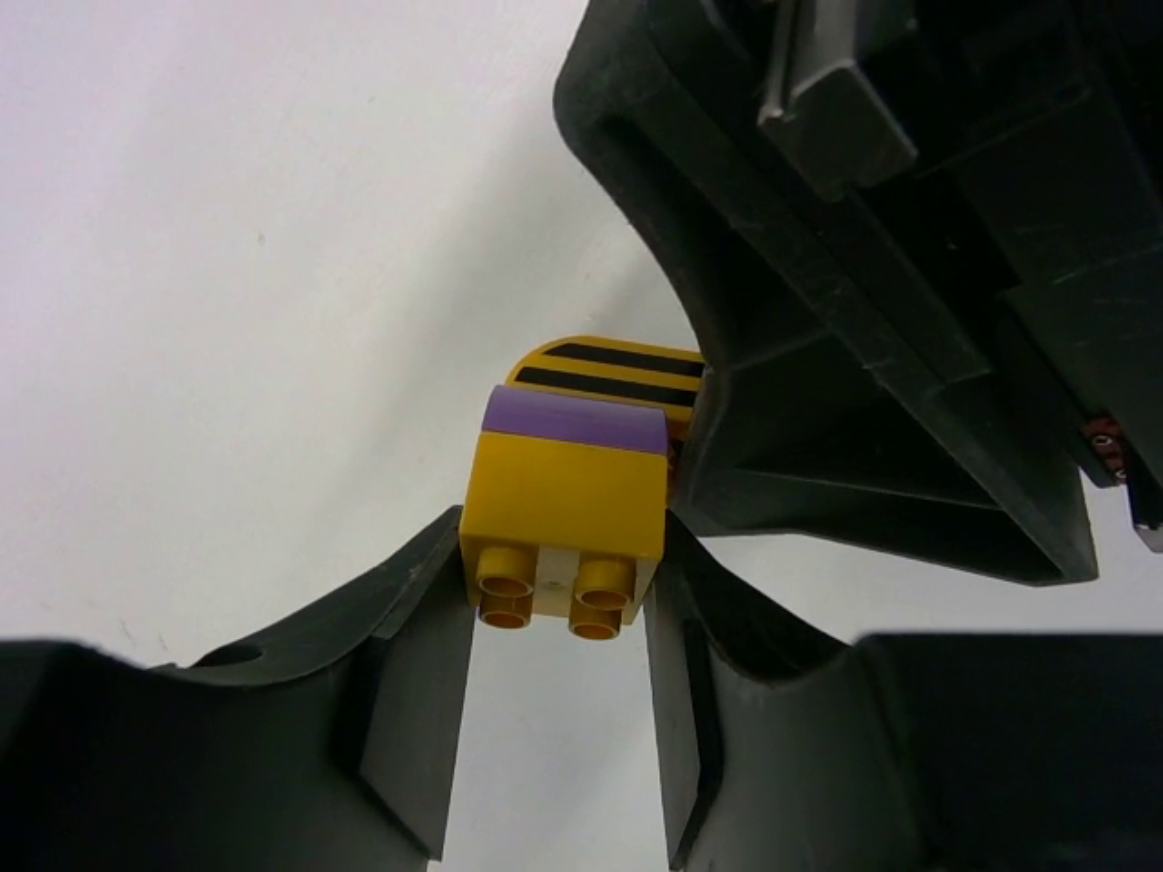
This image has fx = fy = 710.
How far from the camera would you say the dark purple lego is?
119 mm
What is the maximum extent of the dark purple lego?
30 mm
